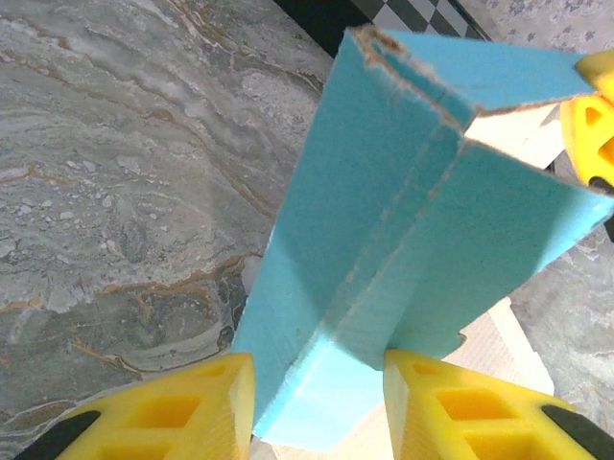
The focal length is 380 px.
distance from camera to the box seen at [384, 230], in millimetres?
68
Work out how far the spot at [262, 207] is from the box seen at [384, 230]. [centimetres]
13.4
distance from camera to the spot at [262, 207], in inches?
7.7
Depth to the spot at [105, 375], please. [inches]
5.1
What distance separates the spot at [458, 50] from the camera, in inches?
3.0
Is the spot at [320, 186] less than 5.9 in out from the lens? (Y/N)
Y
